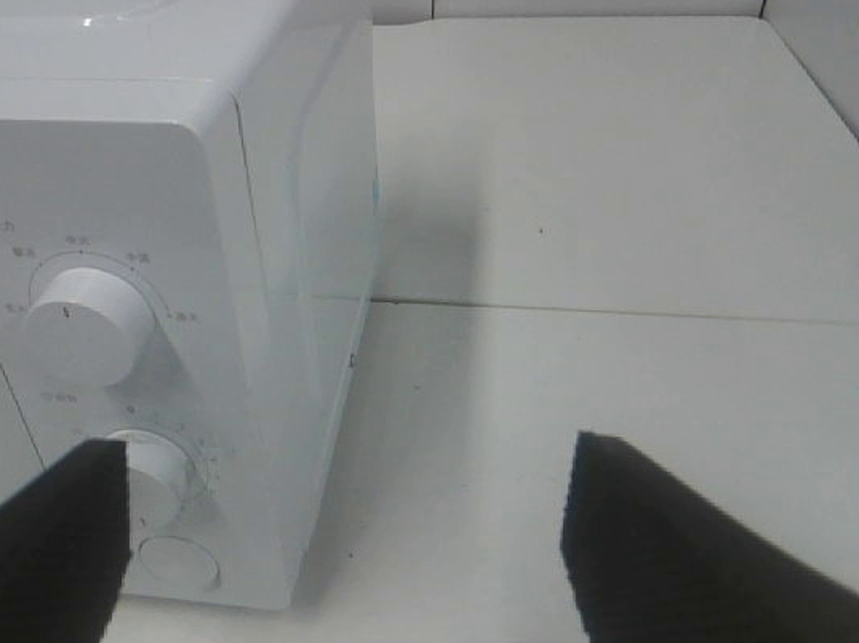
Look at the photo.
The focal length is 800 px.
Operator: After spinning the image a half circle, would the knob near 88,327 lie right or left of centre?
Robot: right
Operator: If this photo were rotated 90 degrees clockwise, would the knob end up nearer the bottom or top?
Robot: top
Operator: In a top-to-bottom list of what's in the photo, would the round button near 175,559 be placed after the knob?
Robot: yes
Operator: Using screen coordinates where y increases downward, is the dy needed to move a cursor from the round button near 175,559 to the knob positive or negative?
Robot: negative
